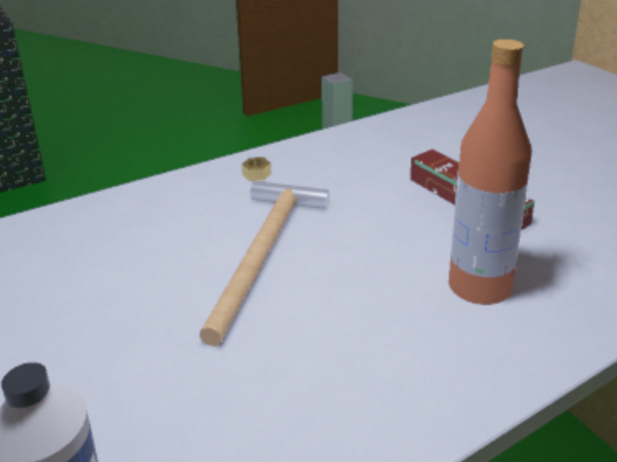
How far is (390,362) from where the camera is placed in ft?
2.371

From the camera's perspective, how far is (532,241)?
886 millimetres

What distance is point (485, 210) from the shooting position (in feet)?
2.356

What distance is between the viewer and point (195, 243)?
2.964 ft

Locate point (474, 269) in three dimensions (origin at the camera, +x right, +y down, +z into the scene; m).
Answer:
(0.187, 0.042, 0.766)

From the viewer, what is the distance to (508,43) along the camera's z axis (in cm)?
64.9

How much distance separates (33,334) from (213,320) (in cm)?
19.7

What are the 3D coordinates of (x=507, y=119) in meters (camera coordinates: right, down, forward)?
(0.204, -0.113, 0.674)

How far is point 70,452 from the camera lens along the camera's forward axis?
1.753 feet

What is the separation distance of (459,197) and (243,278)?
0.263 m

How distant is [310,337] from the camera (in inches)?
29.77

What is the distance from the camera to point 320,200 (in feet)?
3.112

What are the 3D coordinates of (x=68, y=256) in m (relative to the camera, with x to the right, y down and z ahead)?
(-0.297, 0.028, 0.888)

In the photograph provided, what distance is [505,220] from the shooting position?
0.723 metres
